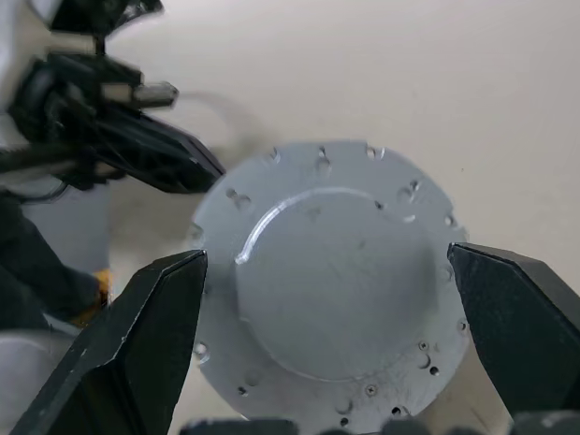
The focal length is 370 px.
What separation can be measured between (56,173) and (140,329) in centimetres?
15.1

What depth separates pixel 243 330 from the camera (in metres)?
0.098

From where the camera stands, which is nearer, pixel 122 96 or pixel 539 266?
pixel 539 266

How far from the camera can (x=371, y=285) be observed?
0.334 ft

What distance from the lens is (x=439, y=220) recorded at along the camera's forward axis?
10.5cm

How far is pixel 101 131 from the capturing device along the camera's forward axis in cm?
16.9

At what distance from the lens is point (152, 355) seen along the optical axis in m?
0.065

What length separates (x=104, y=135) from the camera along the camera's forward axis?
16.9cm

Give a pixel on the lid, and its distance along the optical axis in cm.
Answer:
(337, 313), 10.1 cm

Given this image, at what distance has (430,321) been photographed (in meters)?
0.101

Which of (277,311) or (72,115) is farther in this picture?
(72,115)

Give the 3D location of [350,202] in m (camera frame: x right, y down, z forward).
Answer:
(0.017, -0.004, 0.105)

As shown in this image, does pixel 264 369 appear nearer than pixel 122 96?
Yes

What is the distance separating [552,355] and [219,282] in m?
0.075

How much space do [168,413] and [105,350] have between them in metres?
0.023

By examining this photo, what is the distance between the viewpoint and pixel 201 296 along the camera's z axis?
0.308ft

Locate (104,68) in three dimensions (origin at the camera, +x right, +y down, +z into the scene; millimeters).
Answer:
(-86, -69, 169)
